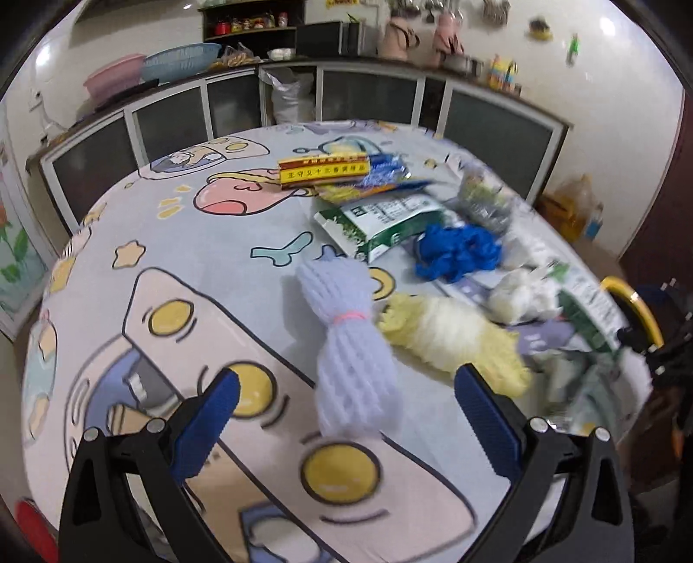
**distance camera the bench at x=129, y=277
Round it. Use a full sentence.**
The camera sees the bench at x=129, y=277 at a depth of 0.22 metres.

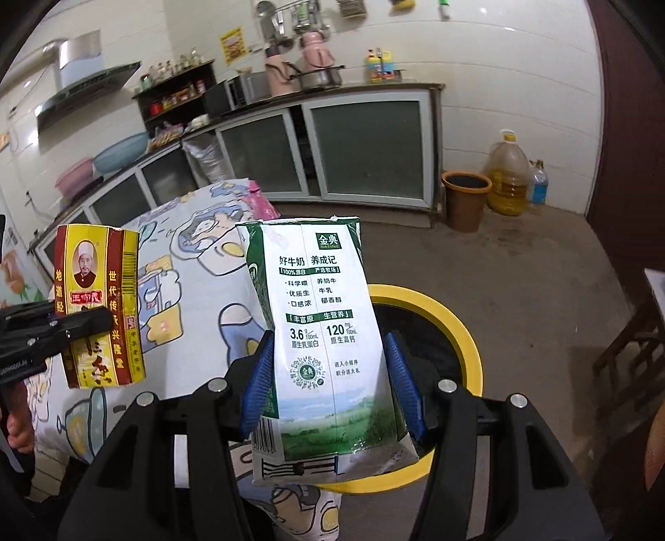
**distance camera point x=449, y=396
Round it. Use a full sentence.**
The camera sees point x=449, y=396 at a depth of 0.07 metres.

